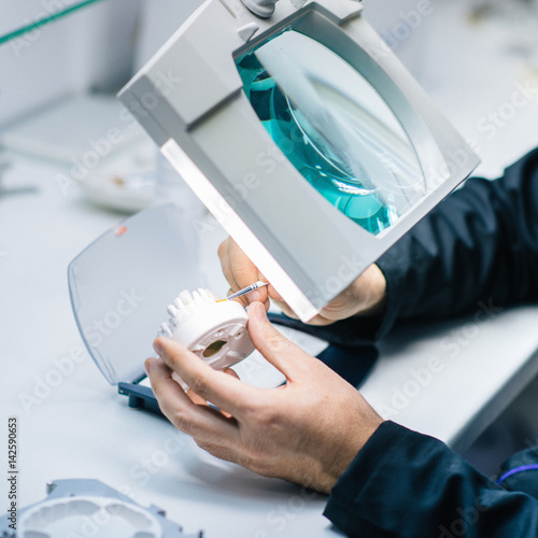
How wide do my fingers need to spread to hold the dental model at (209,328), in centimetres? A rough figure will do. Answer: Something like 7 cm.
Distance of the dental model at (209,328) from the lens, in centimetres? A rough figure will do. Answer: Around 73 cm.
